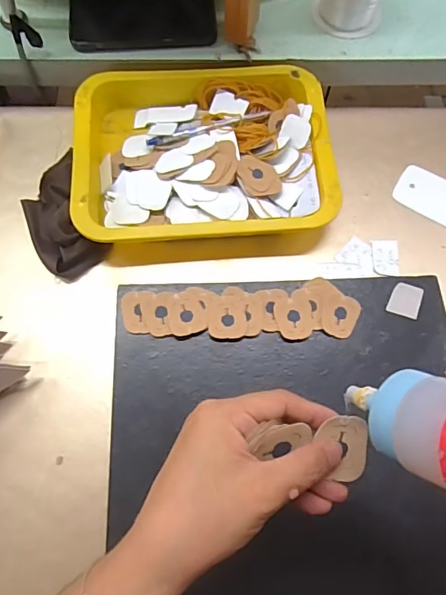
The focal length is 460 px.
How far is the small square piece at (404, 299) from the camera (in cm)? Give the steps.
Opposite edges: (390, 295), (421, 305)
Real size ≈ 3.0 cm
Apparent size = √((421 − 390)² + (305 − 295)²) = 33 px
Distance = focal length × real size ÷ apparent size = 460 × 3.0 ÷ 33 = 41.8 cm
